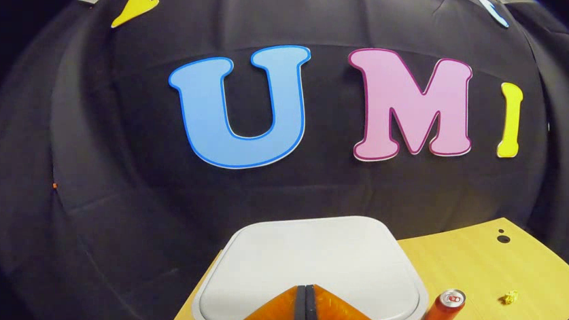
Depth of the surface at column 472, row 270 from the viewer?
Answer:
Roughly 349mm from the viewpoint.
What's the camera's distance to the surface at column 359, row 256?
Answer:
It's roughly 194mm from the lens.
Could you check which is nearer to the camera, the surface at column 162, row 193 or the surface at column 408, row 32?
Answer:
Looks like the surface at column 408, row 32.
